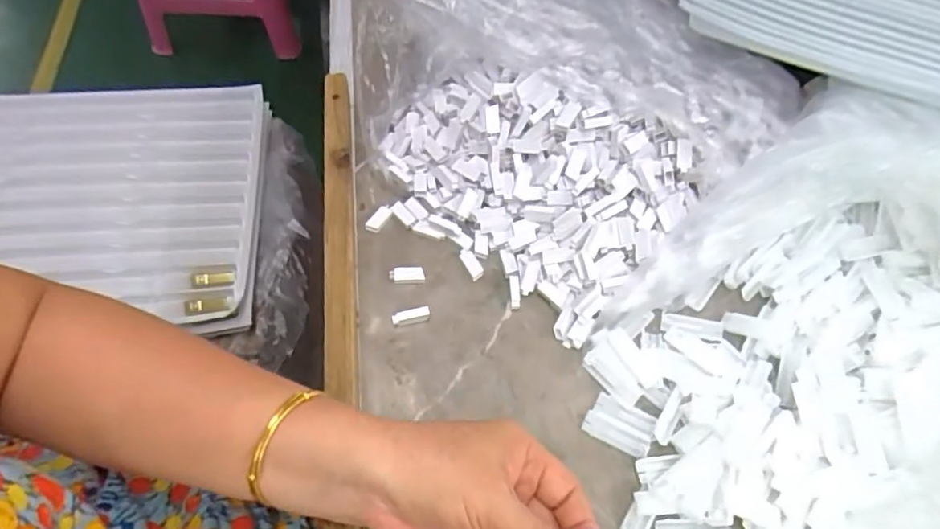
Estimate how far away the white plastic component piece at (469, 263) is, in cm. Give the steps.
Edges: (463, 249), (480, 278)
Real span ≈ 2.4 cm
Span in pixels = √((480 - 463)² + (278 - 249)²) = 34 px
Focal length ≈ 590 px
Distance from the camera = focal length · real span / span in pixels = 590 · 2.4 / 34 = 41.6 cm
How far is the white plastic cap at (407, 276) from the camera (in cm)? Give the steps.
Edges: (388, 275), (425, 274)
Real span ≈ 2.6 cm
Span in pixels = √((425 - 388)² + (275 - 274)²) = 37 px
Distance from the camera = focal length · real span / span in pixels = 590 · 2.6 / 37 = 41.5 cm
